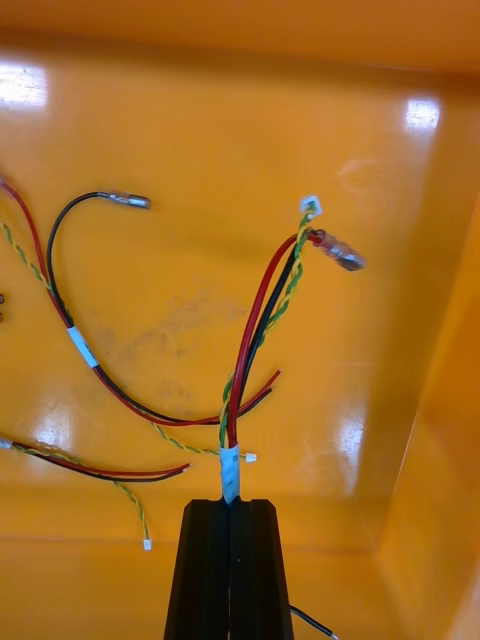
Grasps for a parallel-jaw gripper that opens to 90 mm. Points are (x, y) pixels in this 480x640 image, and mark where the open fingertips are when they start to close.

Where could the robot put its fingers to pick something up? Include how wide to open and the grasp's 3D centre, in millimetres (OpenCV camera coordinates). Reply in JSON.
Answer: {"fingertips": [[296, 159], [346, 313]], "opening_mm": 72, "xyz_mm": [40, -34, 172]}

